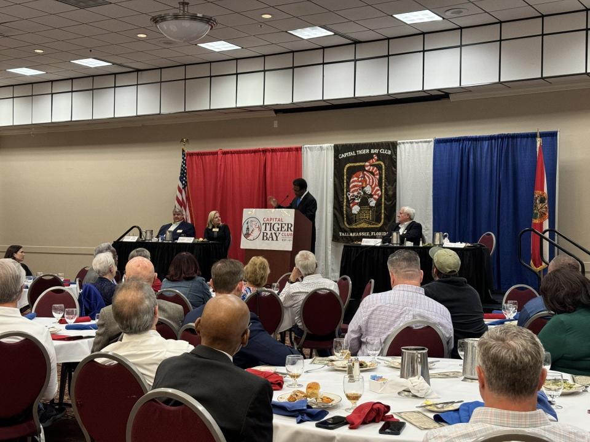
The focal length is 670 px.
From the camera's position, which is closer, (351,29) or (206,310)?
(206,310)

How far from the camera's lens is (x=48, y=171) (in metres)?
15.9

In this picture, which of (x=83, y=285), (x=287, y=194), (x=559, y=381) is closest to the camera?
(x=559, y=381)

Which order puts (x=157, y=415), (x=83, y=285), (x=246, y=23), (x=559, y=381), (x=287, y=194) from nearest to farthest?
(x=157, y=415), (x=559, y=381), (x=83, y=285), (x=246, y=23), (x=287, y=194)

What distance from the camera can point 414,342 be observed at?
12.1 ft

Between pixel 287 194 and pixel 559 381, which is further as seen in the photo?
pixel 287 194

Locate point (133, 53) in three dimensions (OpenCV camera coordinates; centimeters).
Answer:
(-282, -292, 1176)

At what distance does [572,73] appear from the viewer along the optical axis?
9070mm

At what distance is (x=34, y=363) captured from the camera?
132 inches

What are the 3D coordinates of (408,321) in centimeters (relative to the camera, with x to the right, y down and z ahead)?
(61, 54, 363)

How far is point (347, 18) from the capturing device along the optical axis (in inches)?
374

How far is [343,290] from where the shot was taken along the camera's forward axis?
7215 mm

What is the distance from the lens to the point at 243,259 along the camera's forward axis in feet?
40.8

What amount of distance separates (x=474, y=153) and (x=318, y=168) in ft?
9.27

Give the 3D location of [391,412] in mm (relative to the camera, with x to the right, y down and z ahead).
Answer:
(361, 720, 2527)

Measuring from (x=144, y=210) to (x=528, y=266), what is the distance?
8218mm

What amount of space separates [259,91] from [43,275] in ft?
18.5

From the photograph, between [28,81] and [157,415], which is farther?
[28,81]

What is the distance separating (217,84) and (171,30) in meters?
4.50

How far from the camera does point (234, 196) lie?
42.3 ft

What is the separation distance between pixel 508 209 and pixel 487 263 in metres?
1.54

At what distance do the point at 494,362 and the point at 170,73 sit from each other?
39.1 feet

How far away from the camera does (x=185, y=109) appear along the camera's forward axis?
12.8m
